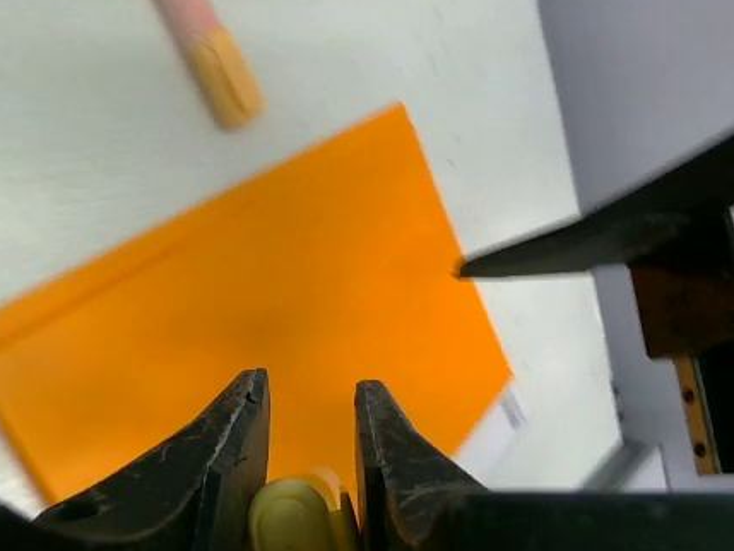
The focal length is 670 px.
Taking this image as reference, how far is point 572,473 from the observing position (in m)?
0.580

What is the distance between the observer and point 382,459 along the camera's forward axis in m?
0.094

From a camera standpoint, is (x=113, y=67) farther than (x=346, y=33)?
No

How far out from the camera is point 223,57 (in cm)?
32.5

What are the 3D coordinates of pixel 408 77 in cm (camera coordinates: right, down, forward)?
(2.7, -13.2, 46.1)

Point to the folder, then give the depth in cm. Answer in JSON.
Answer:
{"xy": [247, 310], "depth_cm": 33.3}

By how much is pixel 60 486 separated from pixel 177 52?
0.205 metres

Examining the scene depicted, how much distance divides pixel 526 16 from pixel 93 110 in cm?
43.2

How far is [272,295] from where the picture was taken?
346 mm

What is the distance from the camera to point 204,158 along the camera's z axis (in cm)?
32.9

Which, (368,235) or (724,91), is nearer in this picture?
(368,235)

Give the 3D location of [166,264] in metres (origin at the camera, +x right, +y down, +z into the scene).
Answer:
(-0.091, -0.005, 0.304)

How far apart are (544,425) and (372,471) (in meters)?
0.491

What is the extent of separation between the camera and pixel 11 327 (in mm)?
250

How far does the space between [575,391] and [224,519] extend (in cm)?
54.7

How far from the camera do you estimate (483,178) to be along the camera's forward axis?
51.8 centimetres

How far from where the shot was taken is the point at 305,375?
354mm

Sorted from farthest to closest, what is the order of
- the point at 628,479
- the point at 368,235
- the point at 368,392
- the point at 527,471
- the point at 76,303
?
the point at 628,479, the point at 527,471, the point at 368,235, the point at 76,303, the point at 368,392
